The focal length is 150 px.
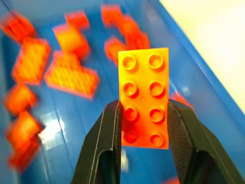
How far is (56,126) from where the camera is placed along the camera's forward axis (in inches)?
6.91

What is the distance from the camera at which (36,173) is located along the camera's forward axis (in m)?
0.15

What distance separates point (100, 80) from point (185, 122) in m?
0.15

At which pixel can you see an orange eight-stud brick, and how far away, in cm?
[144, 96], 9.0 cm

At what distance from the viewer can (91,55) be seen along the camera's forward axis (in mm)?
217

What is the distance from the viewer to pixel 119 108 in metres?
0.09

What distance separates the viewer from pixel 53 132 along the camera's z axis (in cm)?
17.3

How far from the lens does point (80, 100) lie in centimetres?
19.0

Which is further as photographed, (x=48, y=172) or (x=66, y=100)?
(x=66, y=100)

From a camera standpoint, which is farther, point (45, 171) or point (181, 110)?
point (45, 171)

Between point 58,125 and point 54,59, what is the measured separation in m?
0.09

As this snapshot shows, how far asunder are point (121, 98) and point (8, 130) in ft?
0.48

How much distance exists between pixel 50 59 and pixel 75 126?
0.336 ft

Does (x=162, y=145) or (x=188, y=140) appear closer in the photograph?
(x=188, y=140)

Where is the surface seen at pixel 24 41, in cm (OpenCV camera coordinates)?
(-13.9, -7.1, 21.4)

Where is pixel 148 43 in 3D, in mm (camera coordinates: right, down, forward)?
(38, -68, 214)

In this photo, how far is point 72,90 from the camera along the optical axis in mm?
191

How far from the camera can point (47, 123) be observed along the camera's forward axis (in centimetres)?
17.7
